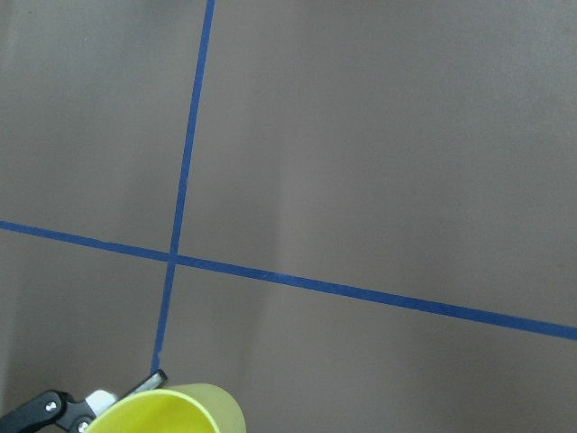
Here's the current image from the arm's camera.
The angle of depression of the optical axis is 71°.
